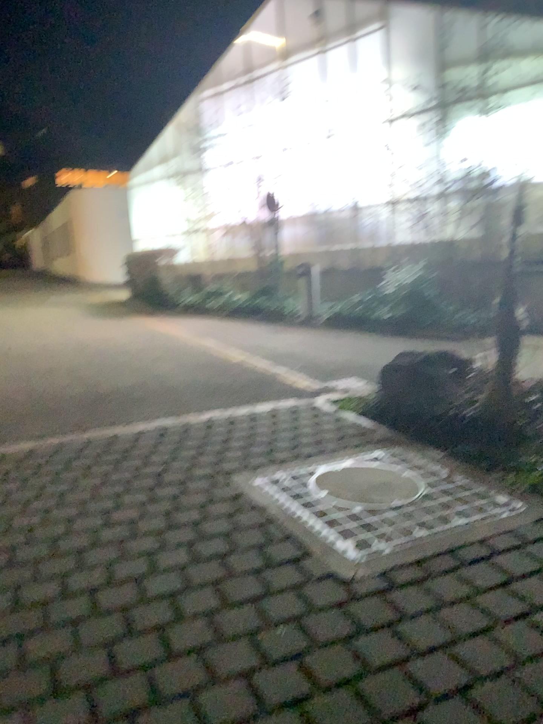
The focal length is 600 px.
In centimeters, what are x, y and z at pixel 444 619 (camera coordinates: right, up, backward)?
(68, -104, -237)

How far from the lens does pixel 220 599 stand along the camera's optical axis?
2508mm

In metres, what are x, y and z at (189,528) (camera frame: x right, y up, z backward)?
(-0.42, -0.92, -3.16)

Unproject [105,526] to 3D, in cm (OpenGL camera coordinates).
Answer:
(-89, -92, -322)

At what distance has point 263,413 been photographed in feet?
16.1

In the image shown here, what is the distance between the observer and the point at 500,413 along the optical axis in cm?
441

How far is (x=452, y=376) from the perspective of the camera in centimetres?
479

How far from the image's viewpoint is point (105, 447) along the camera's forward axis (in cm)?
447

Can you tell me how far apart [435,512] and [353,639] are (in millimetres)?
1220

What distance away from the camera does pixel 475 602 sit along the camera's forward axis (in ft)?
8.11

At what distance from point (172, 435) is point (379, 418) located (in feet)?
5.36

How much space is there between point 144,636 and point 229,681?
0.43m

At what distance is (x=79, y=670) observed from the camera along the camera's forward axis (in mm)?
2148

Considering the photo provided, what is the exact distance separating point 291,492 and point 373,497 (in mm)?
476

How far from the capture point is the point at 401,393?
4918 mm

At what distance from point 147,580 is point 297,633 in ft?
2.52

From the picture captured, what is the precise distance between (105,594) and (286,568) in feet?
2.61

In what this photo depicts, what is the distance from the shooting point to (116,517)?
10.9 feet
